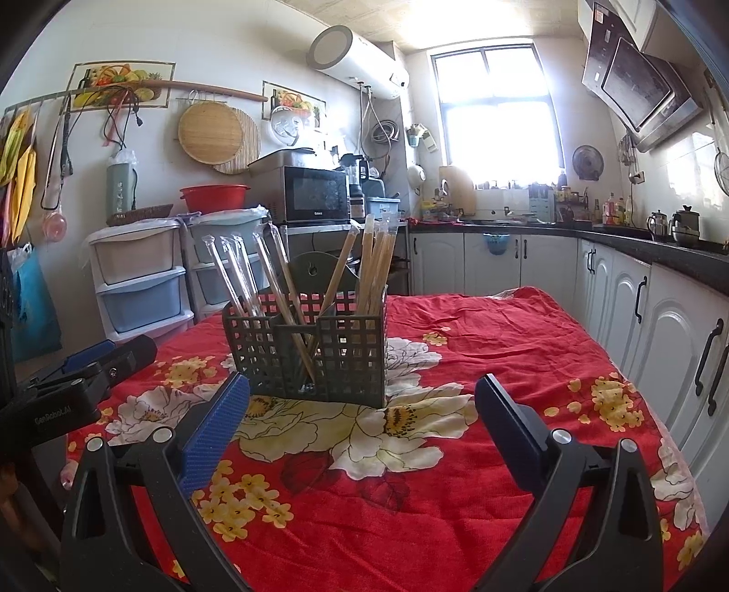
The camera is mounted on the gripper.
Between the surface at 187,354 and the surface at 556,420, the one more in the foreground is the surface at 556,420.
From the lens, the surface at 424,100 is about 2.191 m away.
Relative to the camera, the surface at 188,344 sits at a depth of 0.455 m.
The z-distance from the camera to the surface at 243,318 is 0.277 m.
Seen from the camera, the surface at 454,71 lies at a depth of 2.002 m.
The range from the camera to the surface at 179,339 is 0.479 m.
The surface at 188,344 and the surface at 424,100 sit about 2.845 m from each other.
